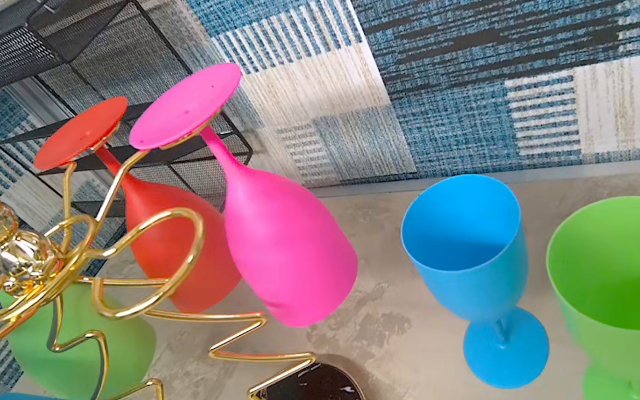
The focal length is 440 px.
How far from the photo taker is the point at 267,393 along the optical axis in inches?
18.25

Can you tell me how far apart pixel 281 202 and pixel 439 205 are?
4.98 inches

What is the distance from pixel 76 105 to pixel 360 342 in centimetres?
65.3

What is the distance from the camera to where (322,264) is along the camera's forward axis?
308mm

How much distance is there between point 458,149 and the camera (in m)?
0.568

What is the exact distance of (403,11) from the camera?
1.539 ft

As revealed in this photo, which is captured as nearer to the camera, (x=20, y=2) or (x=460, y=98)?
(x=460, y=98)

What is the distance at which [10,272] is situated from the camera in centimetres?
23.6

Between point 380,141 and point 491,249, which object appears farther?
point 380,141

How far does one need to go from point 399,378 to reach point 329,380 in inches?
2.71

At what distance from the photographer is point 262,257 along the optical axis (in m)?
0.297

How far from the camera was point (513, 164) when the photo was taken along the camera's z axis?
21.66 inches

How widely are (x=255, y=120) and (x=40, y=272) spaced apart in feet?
1.556

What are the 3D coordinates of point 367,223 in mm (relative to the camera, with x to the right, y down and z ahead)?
(66, 29, 588)

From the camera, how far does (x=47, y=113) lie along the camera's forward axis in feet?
2.769

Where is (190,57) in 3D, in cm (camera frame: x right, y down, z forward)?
(-18.2, -19.1, 63.8)

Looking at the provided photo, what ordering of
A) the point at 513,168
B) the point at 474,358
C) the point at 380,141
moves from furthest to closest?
the point at 380,141, the point at 513,168, the point at 474,358
